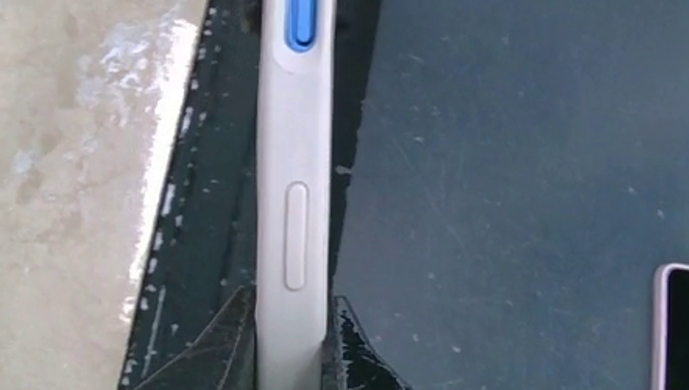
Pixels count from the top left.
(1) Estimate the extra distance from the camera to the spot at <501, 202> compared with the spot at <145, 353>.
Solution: 13.8 cm.
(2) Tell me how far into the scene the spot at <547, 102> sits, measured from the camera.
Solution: 52.7 cm.
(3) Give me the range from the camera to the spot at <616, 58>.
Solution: 57.7 cm.
